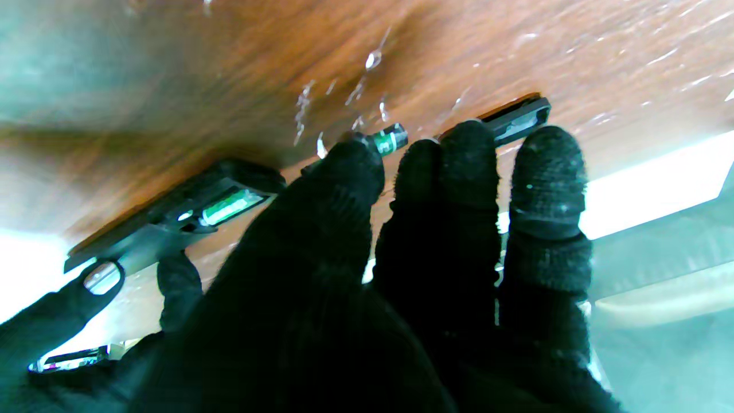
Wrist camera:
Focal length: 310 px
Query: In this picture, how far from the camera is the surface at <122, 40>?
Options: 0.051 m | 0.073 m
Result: 0.073 m
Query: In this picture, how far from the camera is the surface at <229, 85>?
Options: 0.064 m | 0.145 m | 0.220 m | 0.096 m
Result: 0.096 m
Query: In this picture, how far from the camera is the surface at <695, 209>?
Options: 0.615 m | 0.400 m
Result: 0.400 m
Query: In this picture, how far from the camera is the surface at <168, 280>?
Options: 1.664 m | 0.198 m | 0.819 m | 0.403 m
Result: 0.198 m
